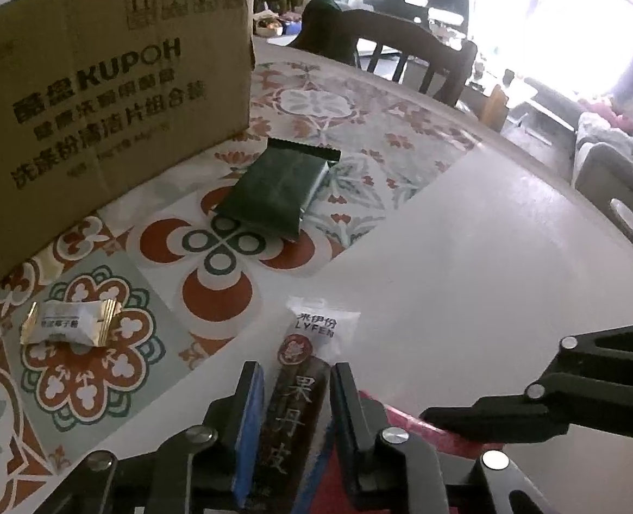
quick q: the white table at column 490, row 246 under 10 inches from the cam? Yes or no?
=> Yes.
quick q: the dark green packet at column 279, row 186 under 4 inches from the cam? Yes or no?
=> No.
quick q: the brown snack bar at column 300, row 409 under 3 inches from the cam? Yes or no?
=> No.
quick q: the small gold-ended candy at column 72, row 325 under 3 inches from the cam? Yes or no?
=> No.
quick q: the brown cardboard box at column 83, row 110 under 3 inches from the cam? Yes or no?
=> No.
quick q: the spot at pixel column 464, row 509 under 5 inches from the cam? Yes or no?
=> Yes.
